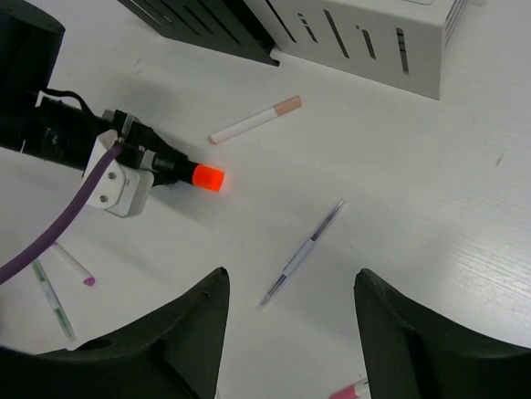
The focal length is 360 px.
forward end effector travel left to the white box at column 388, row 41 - 22 centimeters
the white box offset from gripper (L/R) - right 8 centimeters
